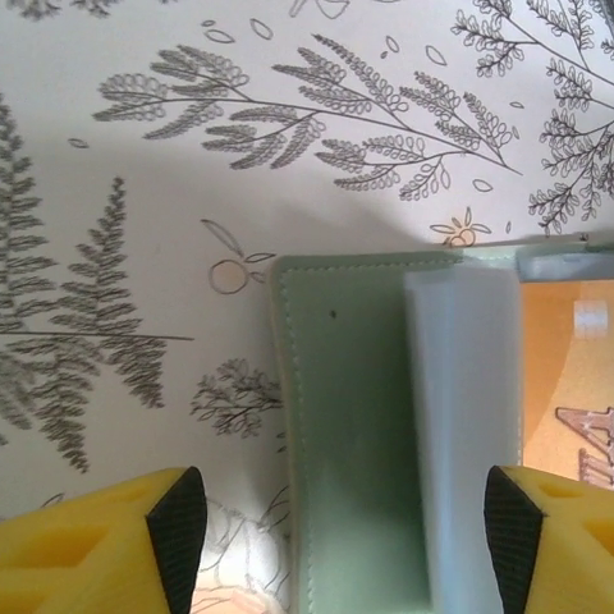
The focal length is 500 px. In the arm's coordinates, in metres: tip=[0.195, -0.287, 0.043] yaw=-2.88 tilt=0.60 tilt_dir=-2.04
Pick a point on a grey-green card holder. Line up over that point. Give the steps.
Grey-green card holder: pixel (344, 435)
Where the gripper would land: (296, 451)
Gap right in the image ≈ 0.010 m
Gap up in the image ≈ 0.003 m
Image right, in the arm's axes = (cos(yaw), sin(yaw)) = (cos(-2.88), sin(-2.88)) = (-0.966, -0.259)
Image up, in the arm's axes = (-sin(yaw), cos(yaw)) = (0.259, -0.966)
Move = gap right * image right + gap up * image up = 0.010 * (-0.966, -0.259) + 0.003 * (0.259, -0.966) = (-0.009, -0.005) m
New position = tip + move = (0.195, -0.287) + (-0.009, -0.005) = (0.186, -0.292) m
Length of the move = sqrt((-0.009)^2 + (-0.005)^2) = 0.010 m
Lined up already (within 0.02 m)? 0.010 < 0.02, so yes
